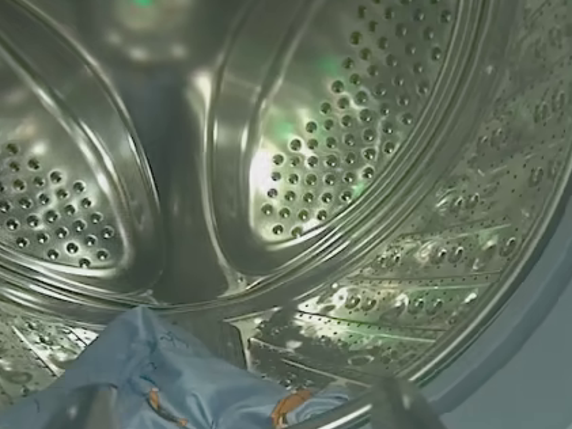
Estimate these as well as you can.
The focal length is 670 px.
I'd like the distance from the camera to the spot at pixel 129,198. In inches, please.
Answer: The spot at pixel 129,198 has a depth from the camera of 19.4 inches.
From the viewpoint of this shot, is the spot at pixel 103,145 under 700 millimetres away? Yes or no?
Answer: Yes.
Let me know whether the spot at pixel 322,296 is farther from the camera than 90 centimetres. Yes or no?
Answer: No.
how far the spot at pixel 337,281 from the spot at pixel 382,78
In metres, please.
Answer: As the crow flies, the spot at pixel 337,281 to the spot at pixel 382,78 is 0.150 metres.
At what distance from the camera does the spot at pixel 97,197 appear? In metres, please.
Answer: Looking through the camera, the spot at pixel 97,197 is about 0.487 metres away.
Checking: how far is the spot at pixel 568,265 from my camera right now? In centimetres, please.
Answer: The spot at pixel 568,265 lies at roughly 21.2 centimetres from the camera.
